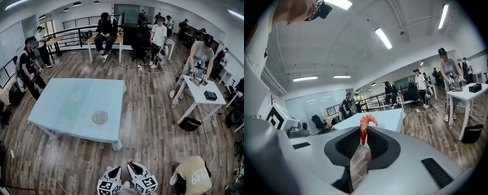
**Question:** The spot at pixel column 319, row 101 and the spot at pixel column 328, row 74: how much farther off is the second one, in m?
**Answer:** 0.59 m.

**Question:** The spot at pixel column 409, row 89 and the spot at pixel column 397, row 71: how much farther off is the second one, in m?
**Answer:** 0.52 m.

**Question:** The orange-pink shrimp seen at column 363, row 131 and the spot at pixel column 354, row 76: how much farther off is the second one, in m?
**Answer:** 4.74 m.

